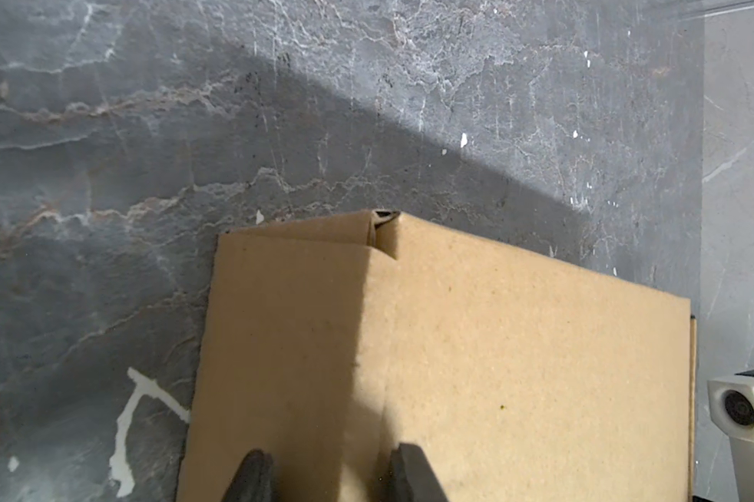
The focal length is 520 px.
To bring the marble @ (18, 20) within the gripper's grasp, should the gripper travel toward the camera image's left side? Answer: Yes
Turning the camera which way, left or right, would fail to move the marble @ (18, 20) toward the centre of the frame? Answer: Right
